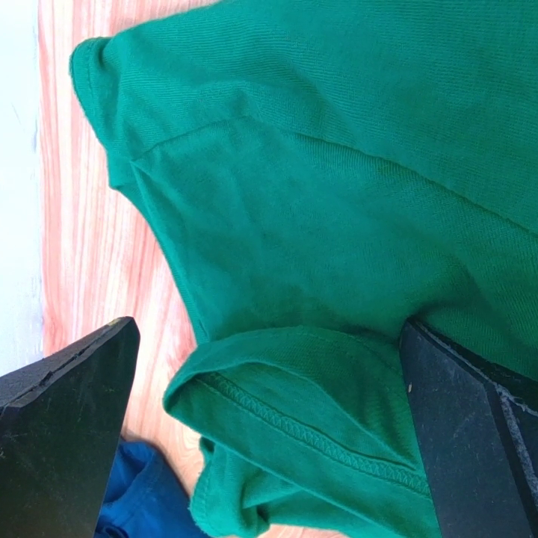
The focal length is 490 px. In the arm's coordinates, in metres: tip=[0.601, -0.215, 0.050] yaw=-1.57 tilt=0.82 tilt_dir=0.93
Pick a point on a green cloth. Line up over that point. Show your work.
Green cloth: pixel (456, 161)
Where the gripper would land: (287, 325)
Error right in the picture ≈ 0.040 m
Error up in the picture ≈ 0.055 m
Picture right, in the arm's axes = (cos(yaw), sin(yaw)) = (cos(-1.57), sin(-1.57)) = (0.001, -1.000)
Picture up, in the arm's axes = (-sin(yaw), cos(yaw)) = (1.000, 0.001)
Move = error right × picture right + error up × picture up = 0.040 × (0.001, -1.000) + 0.055 × (1.000, 0.001) = (0.055, -0.040) m
Goal = tip + move = (0.601, -0.215) + (0.055, -0.040) = (0.656, -0.255) m
Distance to move = √(0.055² + (-0.040)²) = 0.068 m
Already lined up (within 0.02 m)? 0.068 ≥ 0.02, so no
